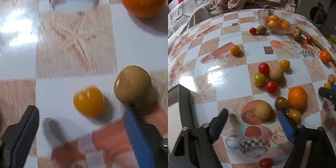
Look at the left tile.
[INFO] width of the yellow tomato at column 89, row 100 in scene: 0.8 in
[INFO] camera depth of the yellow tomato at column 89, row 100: 4.5 in
